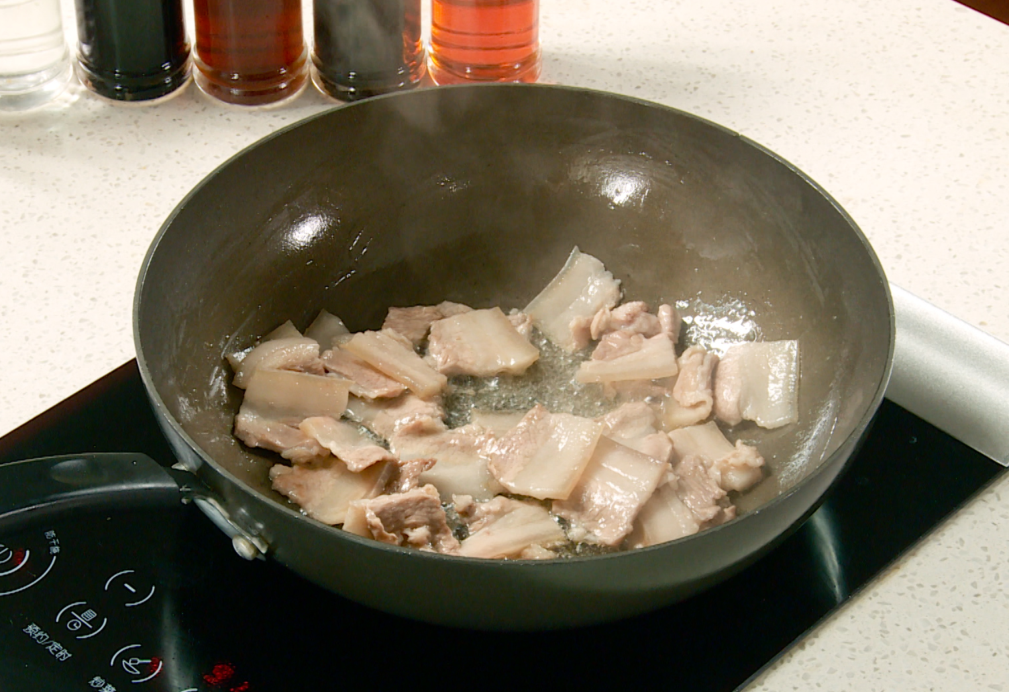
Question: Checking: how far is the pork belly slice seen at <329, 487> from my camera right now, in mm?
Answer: 693 mm

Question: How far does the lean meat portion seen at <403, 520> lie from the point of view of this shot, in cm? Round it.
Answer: 66 cm

